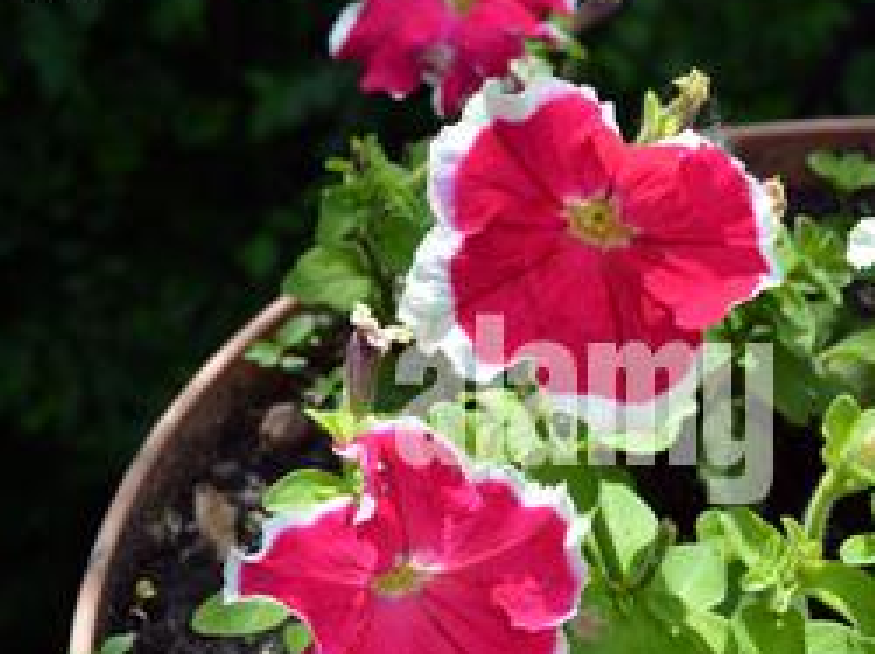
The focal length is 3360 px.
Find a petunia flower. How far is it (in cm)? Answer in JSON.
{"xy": [582, 253], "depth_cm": 72.1}
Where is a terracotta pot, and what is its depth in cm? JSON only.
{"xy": [250, 382], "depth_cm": 87.0}
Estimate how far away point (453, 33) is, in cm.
84.0
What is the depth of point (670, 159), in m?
0.71
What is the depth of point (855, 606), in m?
0.75
